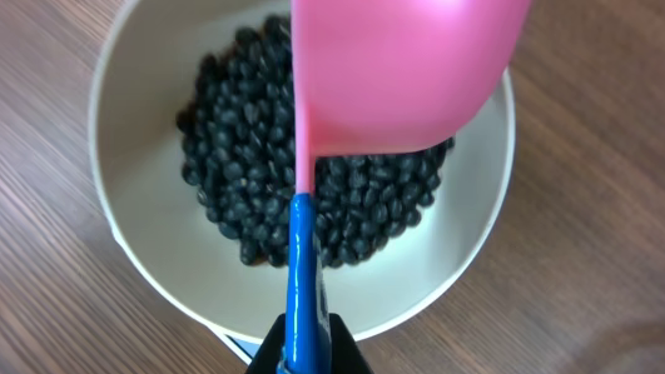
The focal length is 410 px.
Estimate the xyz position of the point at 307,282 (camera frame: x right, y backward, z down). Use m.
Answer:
(-0.004, -0.070, 0.016)

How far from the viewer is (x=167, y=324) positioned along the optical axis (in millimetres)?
288

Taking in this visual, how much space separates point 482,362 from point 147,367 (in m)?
0.23

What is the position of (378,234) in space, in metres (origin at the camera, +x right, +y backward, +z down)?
(0.023, -0.204, 0.024)

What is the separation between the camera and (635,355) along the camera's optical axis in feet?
0.78

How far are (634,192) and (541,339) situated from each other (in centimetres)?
9.9

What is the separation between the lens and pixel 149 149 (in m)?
0.19

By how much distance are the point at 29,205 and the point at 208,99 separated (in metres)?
0.20

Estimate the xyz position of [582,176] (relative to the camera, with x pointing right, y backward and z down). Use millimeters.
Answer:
(140, -234, -6)

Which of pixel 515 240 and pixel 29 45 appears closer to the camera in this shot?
pixel 515 240

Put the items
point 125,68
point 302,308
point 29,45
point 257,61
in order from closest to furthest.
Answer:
point 302,308
point 125,68
point 257,61
point 29,45

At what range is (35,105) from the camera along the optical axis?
28.9 centimetres

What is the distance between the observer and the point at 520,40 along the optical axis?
23.2 centimetres

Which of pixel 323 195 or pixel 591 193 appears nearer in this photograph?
pixel 323 195

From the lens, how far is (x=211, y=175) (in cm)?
20.5

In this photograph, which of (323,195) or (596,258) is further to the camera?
(596,258)

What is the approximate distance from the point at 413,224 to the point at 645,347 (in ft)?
0.52

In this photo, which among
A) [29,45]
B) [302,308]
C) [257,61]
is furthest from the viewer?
[29,45]

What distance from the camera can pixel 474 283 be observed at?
0.817ft

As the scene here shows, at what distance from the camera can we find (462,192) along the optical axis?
17.7 centimetres

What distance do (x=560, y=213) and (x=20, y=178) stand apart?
37.5cm

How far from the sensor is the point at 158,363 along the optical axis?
292 millimetres

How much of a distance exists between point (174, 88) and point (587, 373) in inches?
11.03
